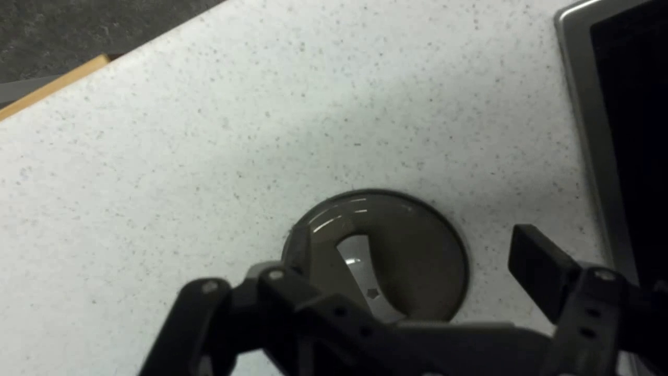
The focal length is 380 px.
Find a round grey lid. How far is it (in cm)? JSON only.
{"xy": [381, 255], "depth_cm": 22.4}
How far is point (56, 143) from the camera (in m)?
0.22
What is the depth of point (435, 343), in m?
0.09
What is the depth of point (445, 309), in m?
0.23
